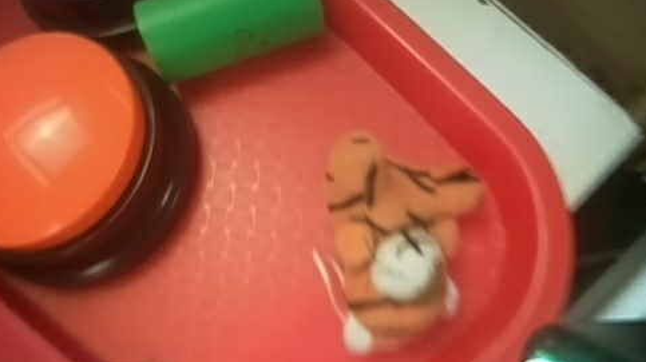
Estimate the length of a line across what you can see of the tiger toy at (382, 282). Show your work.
Physical span: about 5.7 cm
Edges: (367, 353), (408, 165)
Span in the image = sqrt((408 - 367)^2 + (353 - 165)^2) = 192 px
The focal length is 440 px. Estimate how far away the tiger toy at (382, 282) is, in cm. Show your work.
Depth = focal length * physical span / span in the image = 440 * 5.7 / 192 = 13.1 cm
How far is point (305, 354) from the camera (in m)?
0.142
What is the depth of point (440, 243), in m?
0.125
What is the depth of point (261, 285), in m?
0.147
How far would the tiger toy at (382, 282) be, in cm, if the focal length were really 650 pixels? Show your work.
Depth = focal length * physical span / span in the image = 650 * 5.7 / 192 = 19.3 cm
